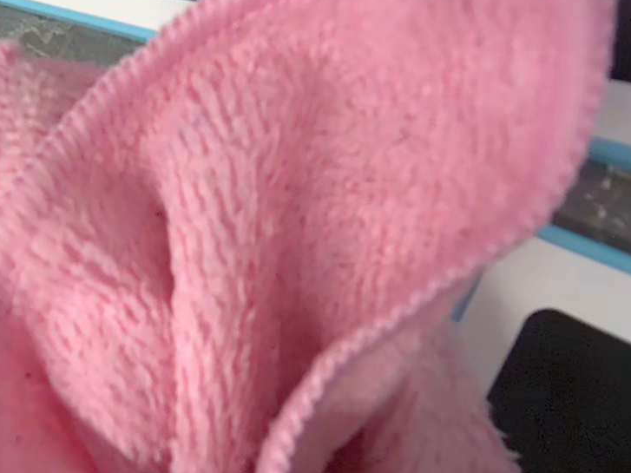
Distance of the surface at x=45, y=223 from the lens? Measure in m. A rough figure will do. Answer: 0.07 m.
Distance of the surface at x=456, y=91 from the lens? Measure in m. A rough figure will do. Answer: 0.08 m.
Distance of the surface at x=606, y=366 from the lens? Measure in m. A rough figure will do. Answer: 0.10 m.
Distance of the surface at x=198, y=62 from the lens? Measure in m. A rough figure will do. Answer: 0.08 m.
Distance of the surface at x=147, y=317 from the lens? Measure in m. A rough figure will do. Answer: 0.07 m.
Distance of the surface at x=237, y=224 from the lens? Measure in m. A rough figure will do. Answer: 0.08 m.
